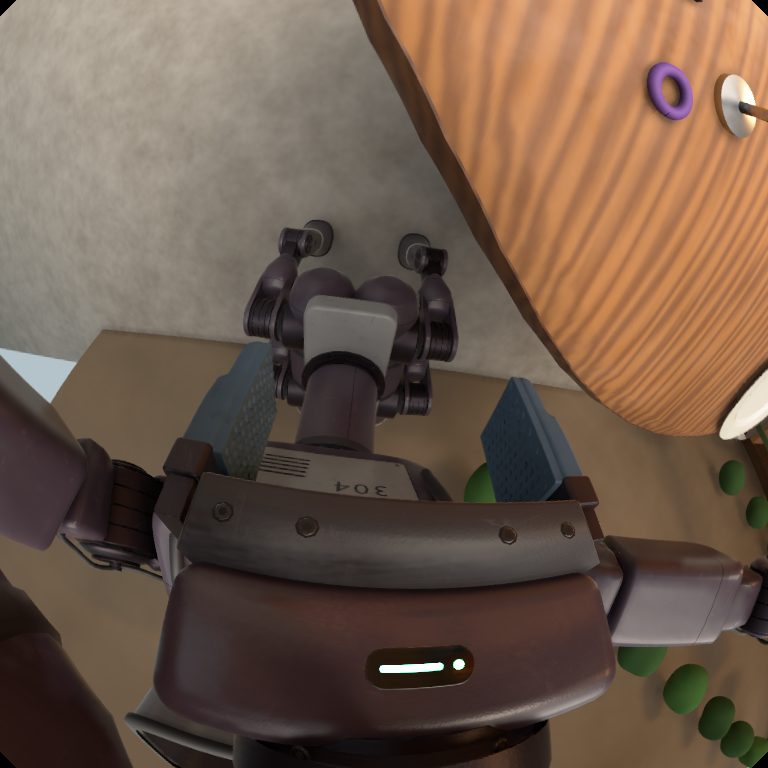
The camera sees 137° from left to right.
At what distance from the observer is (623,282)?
198 mm

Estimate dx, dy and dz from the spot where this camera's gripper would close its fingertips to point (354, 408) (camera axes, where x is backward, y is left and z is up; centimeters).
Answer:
(-47.3, 5.8, -4.2)

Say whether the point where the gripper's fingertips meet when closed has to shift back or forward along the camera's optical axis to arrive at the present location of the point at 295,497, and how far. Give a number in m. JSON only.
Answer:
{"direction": "back", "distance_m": 0.069}

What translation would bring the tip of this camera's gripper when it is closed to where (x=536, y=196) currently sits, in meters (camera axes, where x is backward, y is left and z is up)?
(-0.033, -0.095, 0.124)

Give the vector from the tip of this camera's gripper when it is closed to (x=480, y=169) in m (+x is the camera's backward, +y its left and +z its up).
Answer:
(-0.034, -0.059, 0.141)

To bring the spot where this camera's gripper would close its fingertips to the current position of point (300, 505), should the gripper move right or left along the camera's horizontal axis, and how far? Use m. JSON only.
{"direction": "left", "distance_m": 0.019}

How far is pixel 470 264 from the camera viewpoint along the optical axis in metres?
1.123

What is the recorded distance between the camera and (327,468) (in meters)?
0.359

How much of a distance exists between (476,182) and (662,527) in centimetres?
183.3

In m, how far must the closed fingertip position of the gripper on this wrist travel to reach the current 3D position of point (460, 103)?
0.173

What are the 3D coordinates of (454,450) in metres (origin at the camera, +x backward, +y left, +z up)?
(-1.237, -0.281, -0.265)

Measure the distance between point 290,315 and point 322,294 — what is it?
0.094m

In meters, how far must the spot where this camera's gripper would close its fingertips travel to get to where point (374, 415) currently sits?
0.530

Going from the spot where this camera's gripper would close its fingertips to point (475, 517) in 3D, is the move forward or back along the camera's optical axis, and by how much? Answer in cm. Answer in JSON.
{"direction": "back", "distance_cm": 6.6}

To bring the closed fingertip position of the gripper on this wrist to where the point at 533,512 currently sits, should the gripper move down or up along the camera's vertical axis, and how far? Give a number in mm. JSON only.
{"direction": "down", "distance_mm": 26}

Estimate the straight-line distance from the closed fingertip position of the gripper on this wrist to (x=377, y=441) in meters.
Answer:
1.101

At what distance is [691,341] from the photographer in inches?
9.10

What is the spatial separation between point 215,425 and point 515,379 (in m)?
0.109

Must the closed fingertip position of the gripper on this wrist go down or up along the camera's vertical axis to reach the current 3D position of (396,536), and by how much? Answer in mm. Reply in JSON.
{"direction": "down", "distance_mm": 26}

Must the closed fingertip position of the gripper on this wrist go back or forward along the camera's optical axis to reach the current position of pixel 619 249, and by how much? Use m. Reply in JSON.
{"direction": "forward", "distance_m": 0.047}
